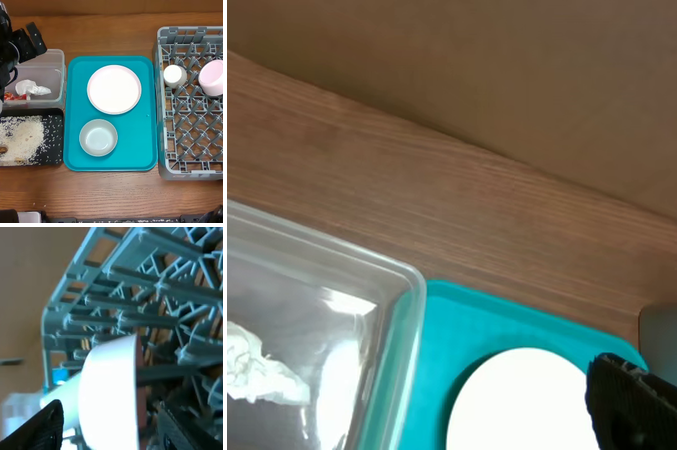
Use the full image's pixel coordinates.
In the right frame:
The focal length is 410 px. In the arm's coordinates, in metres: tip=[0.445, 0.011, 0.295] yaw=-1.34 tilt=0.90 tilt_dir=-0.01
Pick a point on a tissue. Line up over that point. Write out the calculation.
Tissue: pixel (238, 362)
Going straight down, the gripper lands at: (298, 391)
Error right in the picture ≈ -0.050 m
Error up in the picture ≈ 0.020 m
Picture right, in the arm's axes = (cos(yaw), sin(yaw)) = (cos(-1.34), sin(-1.34)) = (0.229, -0.973)
Picture up, in the arm's axes = (-sin(yaw), cos(yaw)) = (0.973, 0.229)
Move = error right × picture right + error up × picture up = -0.050 × (0.229, -0.973) + 0.020 × (0.973, 0.229) = (0.008, 0.053) m
Goal = tip + move = (0.445, 0.011) + (0.008, 0.053) = (0.453, 0.064) m
Distance to move = √(0.008² + 0.053²) = 0.054 m
Lined up before moving (within 0.02 m)? 0.054 ≥ 0.02, so no
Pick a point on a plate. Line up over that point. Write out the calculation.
Plate: pixel (519, 400)
Going straight down, the gripper lands at: (298, 391)
Error right in the picture ≈ 0.223 m
Error up in the picture ≈ -0.005 m
Picture right, in the arm's axes = (cos(yaw), sin(yaw)) = (cos(-1.34), sin(-1.34)) = (0.229, -0.973)
Picture up, in the arm's axes = (-sin(yaw), cos(yaw)) = (0.973, 0.229)
Move = error right × picture right + error up × picture up = 0.223 × (0.229, -0.973) + (-0.005) × (0.973, 0.229) = (0.046, -0.218) m
Goal = tip + move = (0.445, 0.011) + (0.046, -0.218) = (0.491, -0.207) m
Distance to move = √(0.046² + (-0.218)²) = 0.223 m
Lined up before moving (within 0.02 m)? 0.223 ≥ 0.02, so no
